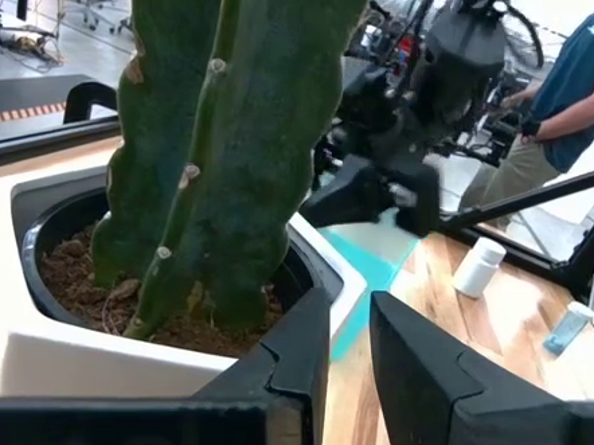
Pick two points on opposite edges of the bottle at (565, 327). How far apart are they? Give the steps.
Real size ≈ 6.8 cm
Edges: (547, 349), (585, 306)
Size in pixels = sqrt((585 - 547)^2 + (349 - 306)^2) = 57 px
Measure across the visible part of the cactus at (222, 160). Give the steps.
Real size ≈ 6.3 cm
Edges: (126, 144), (311, 175)
Size in pixels = sqrt((311 - 126)^2 + (175 - 144)^2) = 188 px
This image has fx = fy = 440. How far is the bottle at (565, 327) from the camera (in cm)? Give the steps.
Distance = focal length * real size / size in pixels = 440 * 6.8 / 57 = 52.5 cm
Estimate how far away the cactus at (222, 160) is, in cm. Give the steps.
Distance = focal length * real size / size in pixels = 440 * 6.3 / 188 = 14.7 cm
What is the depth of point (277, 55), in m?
0.129
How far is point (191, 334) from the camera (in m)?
0.162
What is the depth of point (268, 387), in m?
0.061
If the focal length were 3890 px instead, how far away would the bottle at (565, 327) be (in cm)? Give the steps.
Distance = focal length * real size / size in pixels = 3890 * 6.8 / 57 = 464.1 cm
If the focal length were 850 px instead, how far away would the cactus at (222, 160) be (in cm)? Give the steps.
Distance = focal length * real size / size in pixels = 850 * 6.3 / 188 = 28.5 cm
